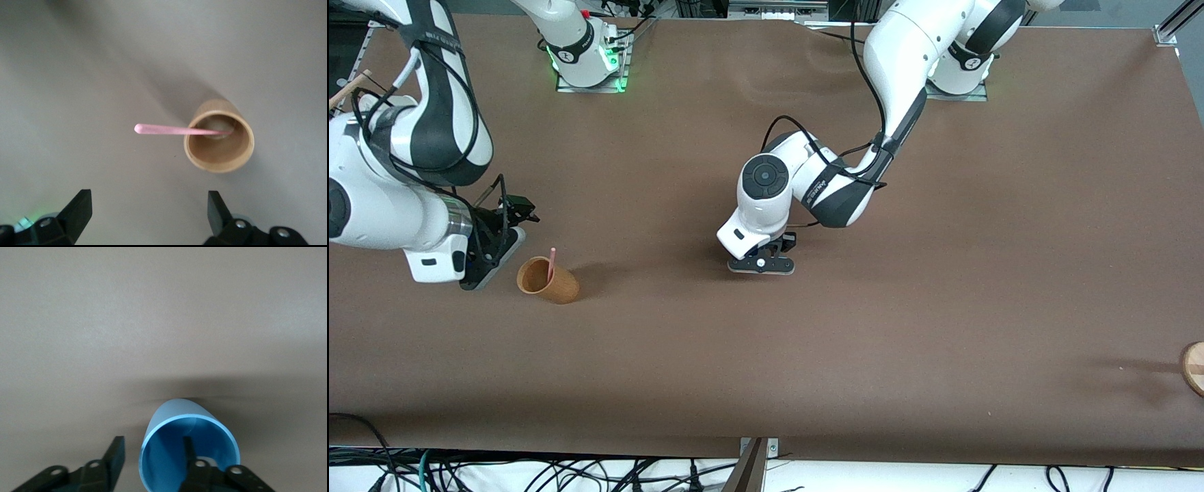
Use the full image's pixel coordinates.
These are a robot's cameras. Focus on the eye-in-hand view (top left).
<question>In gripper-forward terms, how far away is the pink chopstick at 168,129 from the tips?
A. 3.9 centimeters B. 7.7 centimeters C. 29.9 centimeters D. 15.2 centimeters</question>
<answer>A</answer>
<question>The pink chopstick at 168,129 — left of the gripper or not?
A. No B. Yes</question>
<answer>A</answer>
